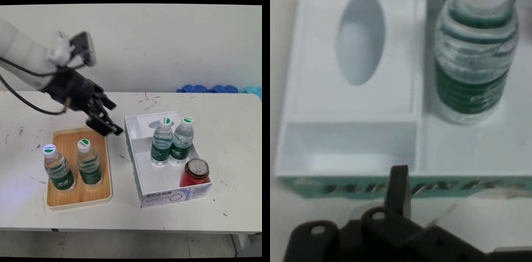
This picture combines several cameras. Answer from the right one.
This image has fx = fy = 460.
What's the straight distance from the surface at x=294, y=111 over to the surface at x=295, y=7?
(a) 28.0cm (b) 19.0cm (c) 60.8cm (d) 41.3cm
b
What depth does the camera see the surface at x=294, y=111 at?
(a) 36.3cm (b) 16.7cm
a
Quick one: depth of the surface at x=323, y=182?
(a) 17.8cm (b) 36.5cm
b
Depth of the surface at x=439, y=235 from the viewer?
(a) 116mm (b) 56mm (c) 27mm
a
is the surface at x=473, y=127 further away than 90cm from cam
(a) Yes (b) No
b
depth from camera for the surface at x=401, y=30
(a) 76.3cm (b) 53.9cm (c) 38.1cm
c
